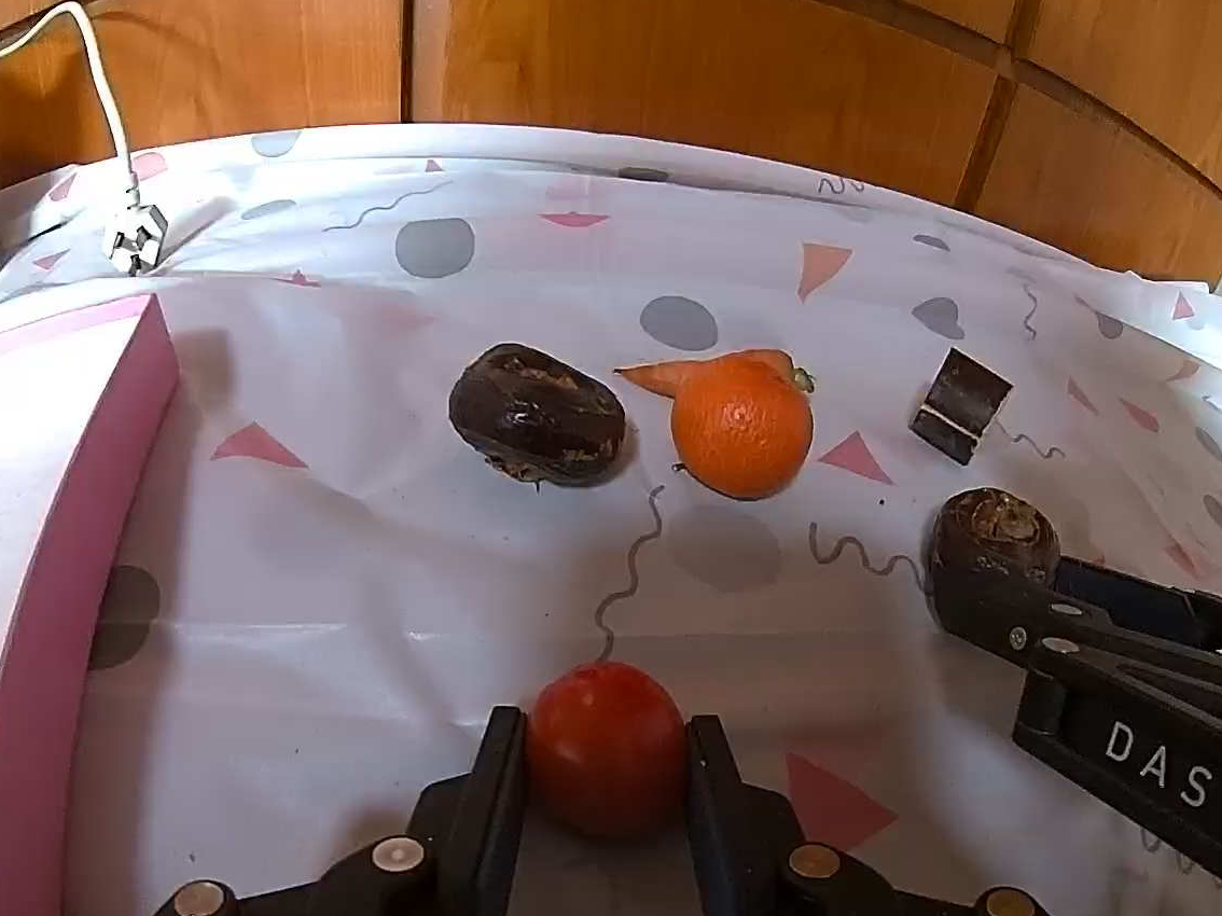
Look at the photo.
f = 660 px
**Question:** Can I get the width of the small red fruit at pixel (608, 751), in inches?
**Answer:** To grasp the small red fruit at pixel (608, 751), the gripper must open about 1.1 in.

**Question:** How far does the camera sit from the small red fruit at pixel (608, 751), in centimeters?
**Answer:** The small red fruit at pixel (608, 751) lies at roughly 10.4 cm from the camera.

